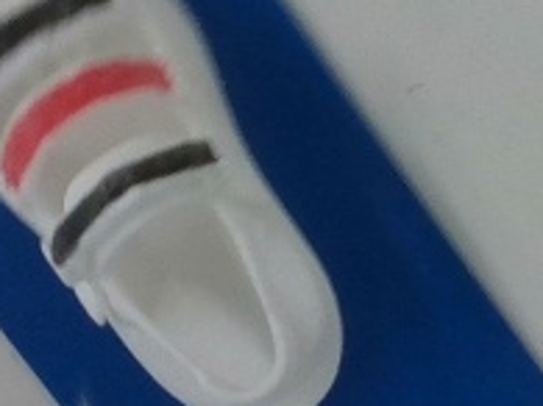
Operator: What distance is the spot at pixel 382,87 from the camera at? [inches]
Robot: Roughly 12.0 in.
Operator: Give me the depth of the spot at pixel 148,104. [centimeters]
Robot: Roughly 25.8 cm.
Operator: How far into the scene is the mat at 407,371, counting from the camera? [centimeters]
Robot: Roughly 30.6 cm.
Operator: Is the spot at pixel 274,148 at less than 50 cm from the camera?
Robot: Yes.
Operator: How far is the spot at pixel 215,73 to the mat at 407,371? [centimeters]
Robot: Roughly 8.6 cm.
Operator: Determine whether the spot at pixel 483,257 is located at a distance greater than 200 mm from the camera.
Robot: Yes.
